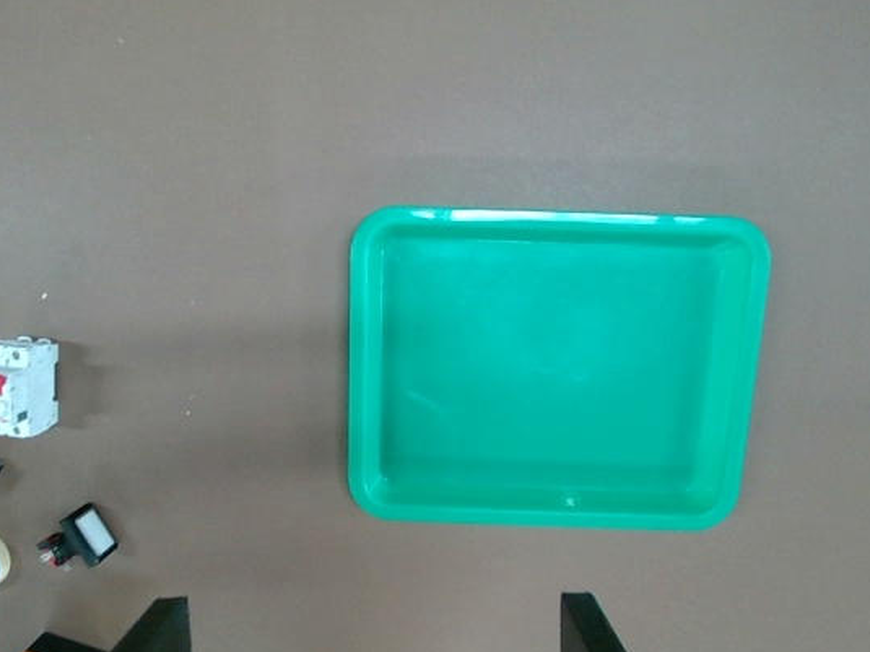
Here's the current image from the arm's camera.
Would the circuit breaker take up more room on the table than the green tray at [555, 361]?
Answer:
No
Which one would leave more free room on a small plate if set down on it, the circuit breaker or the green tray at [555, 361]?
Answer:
The circuit breaker
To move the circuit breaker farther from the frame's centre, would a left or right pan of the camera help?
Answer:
Right
